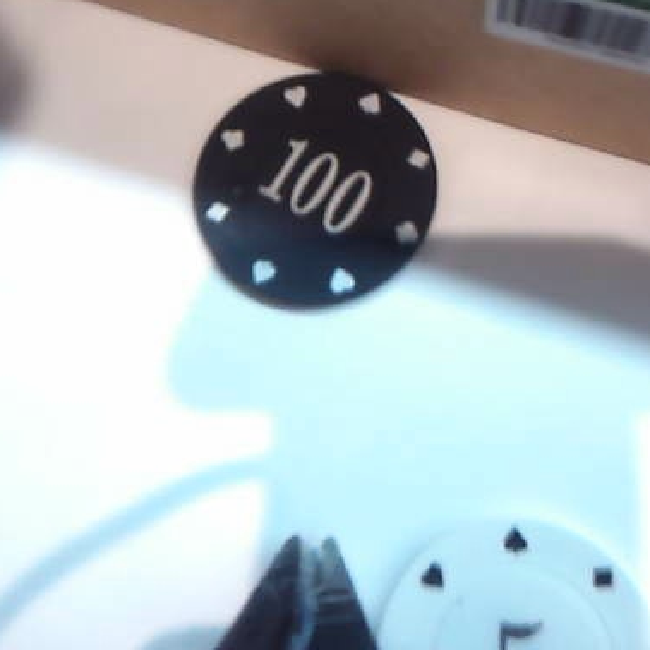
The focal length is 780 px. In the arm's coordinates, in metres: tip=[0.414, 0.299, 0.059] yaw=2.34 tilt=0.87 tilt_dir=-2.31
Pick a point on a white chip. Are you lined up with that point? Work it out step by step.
White chip: at (474, 590)
Where the gripper would land if lowered vertically: (331, 533)
Offset right in the picture ≈ 0.021 m
Offset up in the picture ≈ -0.007 m
Picture right, in the arm's axes = (cos(yaw), sin(yaw)) = (cos(2.34), sin(2.34)) = (-0.696, 0.718)
Picture up, in the arm's axes = (-sin(yaw), cos(yaw)) = (-0.718, -0.696)
Move = offset right × picture right + offset up × picture up = 0.021 × (-0.696, 0.718) + (-0.007) × (-0.718, -0.696) = (-0.010, 0.020) m
New position = tip + move = (0.414, 0.299) + (-0.010, 0.020) = (0.404, 0.319) m
Length of the move = √((-0.010)² + 0.020²) = 0.022 m
Lined up (within 0.02 m)? 0.022 ≥ 0.02, so no
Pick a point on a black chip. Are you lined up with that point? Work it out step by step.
Black chip: at (314, 177)
Where the gripper would land if lowered vertically: (331, 533)
Offset right in the picture ≈ -0.004 m
Offset up in the picture ≈ 0.052 m
Picture right, in the arm's axes = (cos(yaw), sin(yaw)) = (cos(2.34), sin(2.34)) = (-0.696, 0.718)
Picture up, in the arm's axes = (-sin(yaw), cos(yaw)) = (-0.718, -0.696)
Move = offset right × picture right + offset up × picture up = -0.004 × (-0.696, 0.718) + 0.052 × (-0.718, -0.696) = (-0.035, -0.039) m
New position = tip + move = (0.414, 0.299) + (-0.035, -0.039) = (0.379, 0.260) m
Length of the move = √((-0.035)² + (-0.039)²) = 0.052 m
Lined up (within 0.02 m)? 0.052 ≥ 0.02, so no
